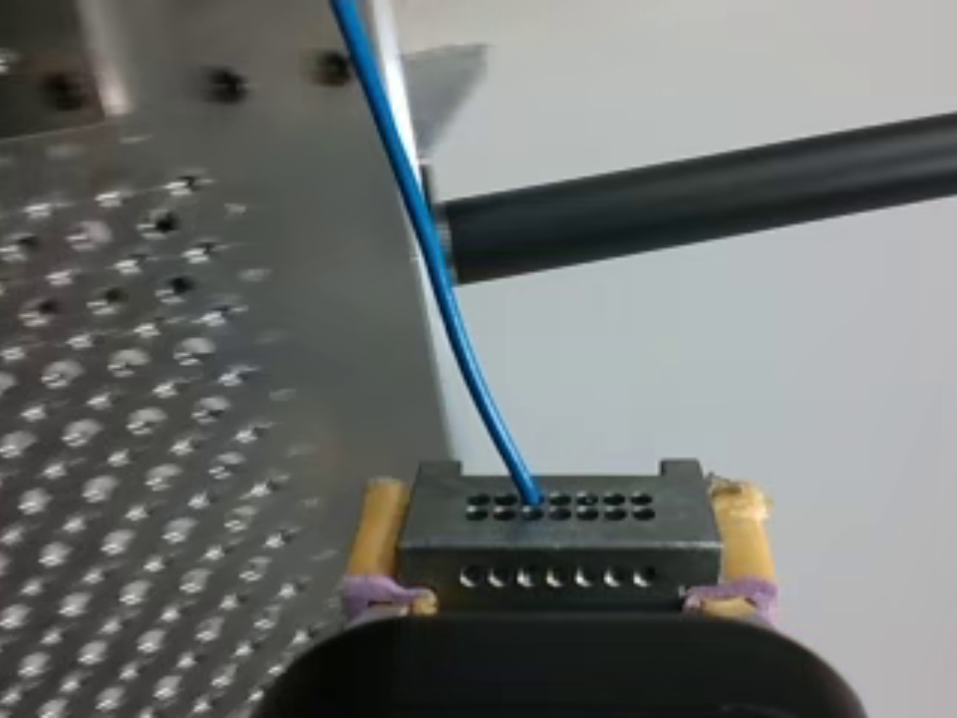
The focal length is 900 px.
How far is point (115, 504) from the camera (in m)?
0.295
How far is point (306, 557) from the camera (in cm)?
31.2
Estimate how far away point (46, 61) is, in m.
0.244
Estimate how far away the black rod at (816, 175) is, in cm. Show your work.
Real size: about 2.9 cm
Endpoints: (810, 138), (824, 217)
Size in pixels = sqrt((824 - 810)^2 + (217 - 138)^2) = 80 px
Distance = focal length * real size / size in pixels = 900 * 2.9 / 80 = 32.6 cm
